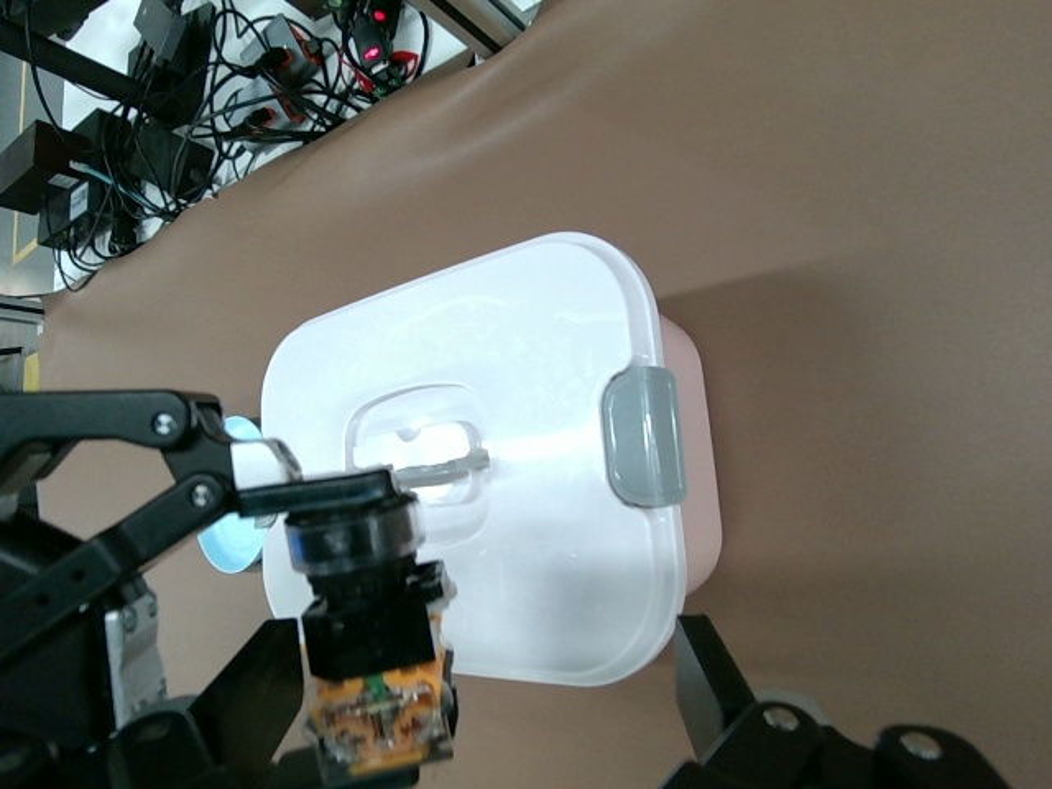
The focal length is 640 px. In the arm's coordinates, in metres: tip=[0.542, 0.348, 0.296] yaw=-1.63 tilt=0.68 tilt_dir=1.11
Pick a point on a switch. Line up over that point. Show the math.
Switch: pixel (375, 659)
Going straight down, the gripper lands at: (791, 537)
Error right in the image ≈ -0.023 m
Error up in the image ≈ -0.007 m
Image right, in the arm's axes = (cos(yaw), sin(yaw)) = (cos(-1.63), sin(-1.63)) = (-0.059, -0.998)
Image up, in the arm's axes = (-sin(yaw), cos(yaw)) = (0.998, -0.059)
Move = error right * image right + error up * image up = -0.023 * (-0.059, -0.998) + (-0.007) * (0.998, -0.059) = (-0.006, 0.023) m
Goal = tip + move = (0.542, 0.348) + (-0.006, 0.023) = (0.536, 0.371) m
Length of the move = sqrt((-0.006)^2 + 0.023^2) = 0.024 m
Lined up to begin with (within 0.02 m)? 0.024 >= 0.02, so no
